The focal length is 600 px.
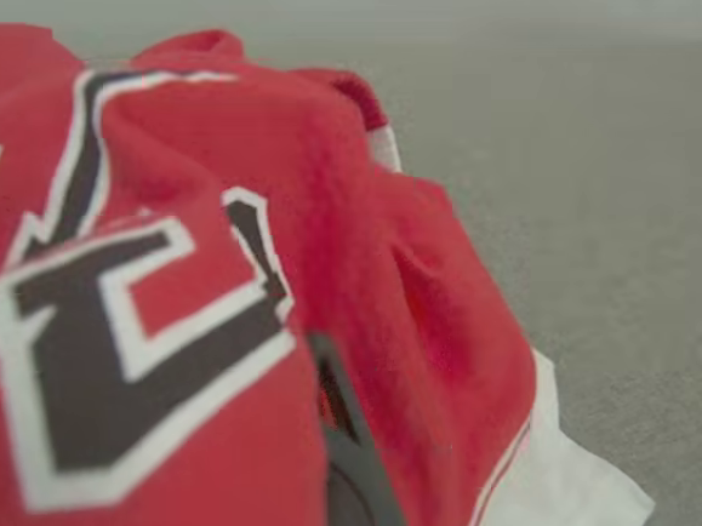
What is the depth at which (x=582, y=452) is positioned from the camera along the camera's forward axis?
180 millimetres

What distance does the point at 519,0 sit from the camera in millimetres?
640

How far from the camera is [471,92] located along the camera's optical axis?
0.309 m

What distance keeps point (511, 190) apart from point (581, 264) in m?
0.044

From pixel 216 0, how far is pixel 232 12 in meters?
0.018

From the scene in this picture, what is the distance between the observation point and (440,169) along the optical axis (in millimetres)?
260

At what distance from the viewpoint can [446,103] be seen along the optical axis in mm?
297

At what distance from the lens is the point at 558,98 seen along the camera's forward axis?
0.322m

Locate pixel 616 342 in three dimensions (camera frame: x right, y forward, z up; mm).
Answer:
(93, 214, -28)

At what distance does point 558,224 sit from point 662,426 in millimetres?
90

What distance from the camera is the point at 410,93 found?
0.976ft

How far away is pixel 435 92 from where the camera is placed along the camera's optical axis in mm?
303

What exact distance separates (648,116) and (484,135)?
0.347 feet

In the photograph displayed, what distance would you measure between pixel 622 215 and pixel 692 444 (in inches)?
4.19

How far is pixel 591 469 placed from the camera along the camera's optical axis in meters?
0.177

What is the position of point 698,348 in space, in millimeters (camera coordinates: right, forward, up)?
(126, 221, -31)

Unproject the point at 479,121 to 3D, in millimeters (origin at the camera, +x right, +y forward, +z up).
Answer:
(60, 291, 66)
